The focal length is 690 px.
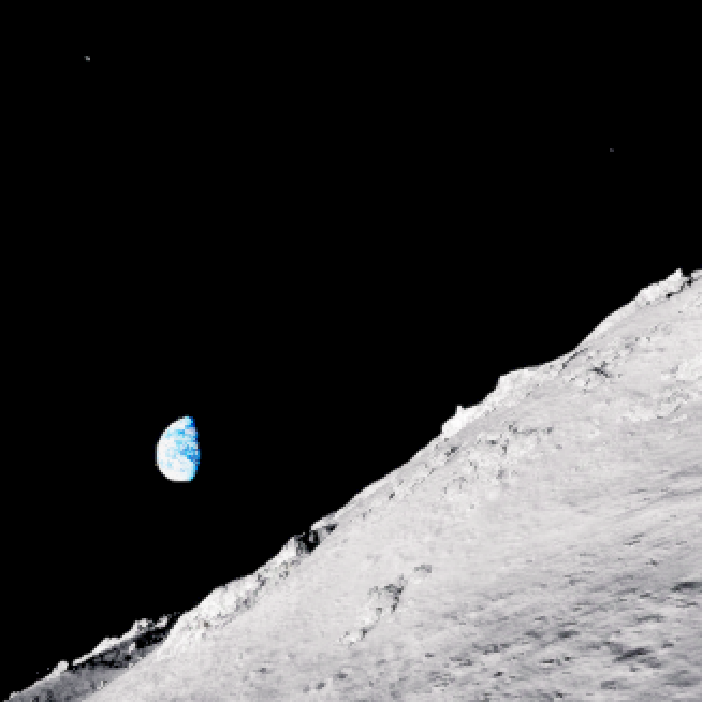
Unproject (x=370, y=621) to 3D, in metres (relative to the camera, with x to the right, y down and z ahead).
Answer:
(1.31, 12.67, 34.42)

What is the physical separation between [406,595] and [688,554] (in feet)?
59.7

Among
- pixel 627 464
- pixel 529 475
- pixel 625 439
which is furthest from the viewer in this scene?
pixel 529 475

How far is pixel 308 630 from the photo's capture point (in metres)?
39.8

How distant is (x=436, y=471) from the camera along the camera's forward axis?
166 ft

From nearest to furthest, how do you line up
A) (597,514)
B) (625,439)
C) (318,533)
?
(597,514)
(625,439)
(318,533)

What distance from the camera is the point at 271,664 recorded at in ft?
125

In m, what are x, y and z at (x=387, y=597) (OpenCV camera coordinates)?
(2.18, 12.00, 35.43)

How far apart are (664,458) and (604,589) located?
39.2ft

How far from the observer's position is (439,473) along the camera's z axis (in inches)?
1944

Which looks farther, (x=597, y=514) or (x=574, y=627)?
(x=597, y=514)

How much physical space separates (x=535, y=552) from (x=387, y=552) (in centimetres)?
1407

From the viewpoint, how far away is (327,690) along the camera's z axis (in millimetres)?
30091

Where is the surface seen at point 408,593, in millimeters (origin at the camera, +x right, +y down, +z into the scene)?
(3197, 11748, 35057)

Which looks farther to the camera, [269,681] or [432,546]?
[432,546]

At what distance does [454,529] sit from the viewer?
38888 millimetres

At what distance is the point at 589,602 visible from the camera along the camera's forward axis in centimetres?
2074

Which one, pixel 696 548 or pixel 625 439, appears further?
pixel 625 439

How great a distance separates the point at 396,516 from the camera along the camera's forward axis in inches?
1881

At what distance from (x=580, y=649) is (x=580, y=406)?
2634 cm

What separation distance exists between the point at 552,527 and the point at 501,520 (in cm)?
473

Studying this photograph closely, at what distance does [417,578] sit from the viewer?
35714 millimetres

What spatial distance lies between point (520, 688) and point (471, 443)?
1314 inches
